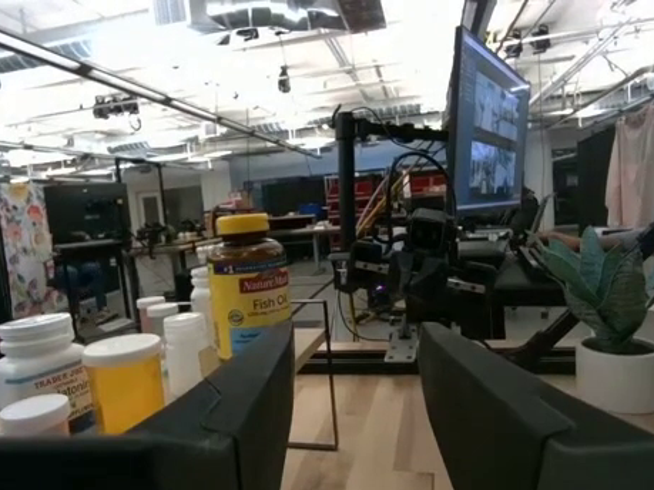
* **remaining TCP advance to the white bottle at (x=37, y=369):** 12.9 centimetres
* **lateral correction for the white bottle at (x=37, y=369):** Left
* **vertical error from the gripper's centerline to the white bottle at (x=37, y=369), wrist view:** 9.4 centimetres down
